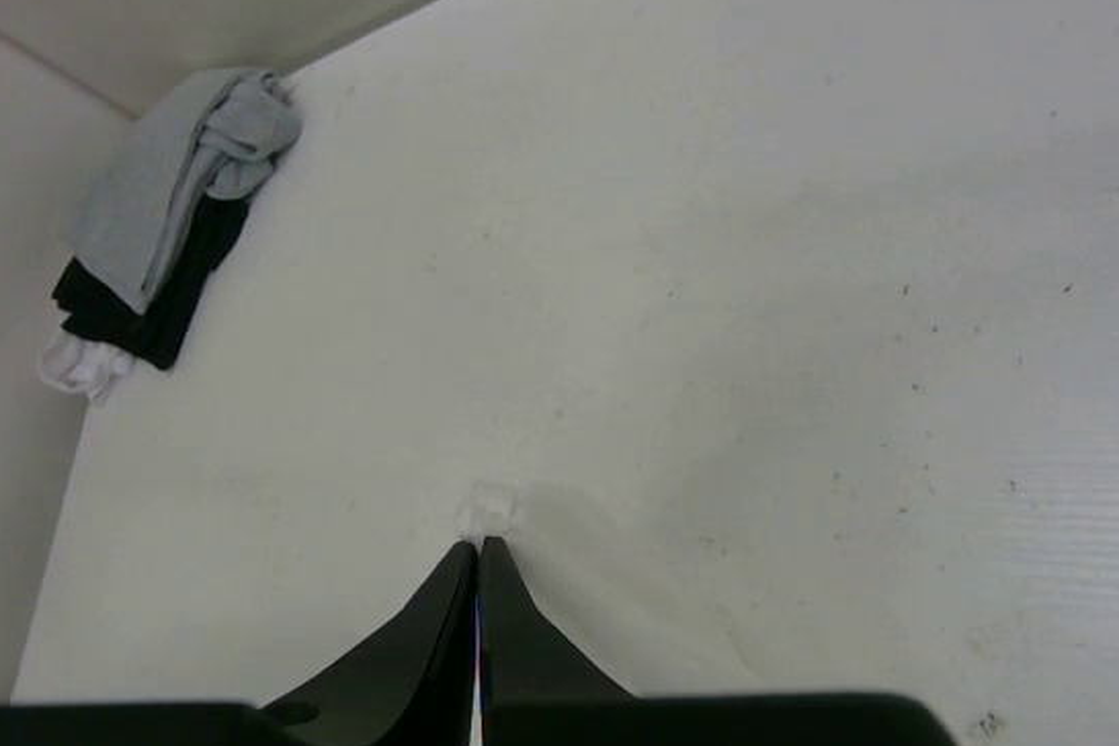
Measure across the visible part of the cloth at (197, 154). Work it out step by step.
Physical span: about 22.6 cm
Opposite edges: (89, 272), (271, 75)
Span in the image = sqrt((271 - 89)^2 + (272 - 75)^2) = 268 px
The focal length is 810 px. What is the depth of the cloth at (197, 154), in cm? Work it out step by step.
Distance from the camera = focal length * physical span / span in the image = 810 * 22.6 / 268 = 68.3 cm
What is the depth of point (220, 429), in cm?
58.5
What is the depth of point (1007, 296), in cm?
28.6
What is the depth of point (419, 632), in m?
0.100
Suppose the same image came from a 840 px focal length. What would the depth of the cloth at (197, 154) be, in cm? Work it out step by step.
Distance from the camera = focal length * physical span / span in the image = 840 * 22.6 / 268 = 70.8 cm
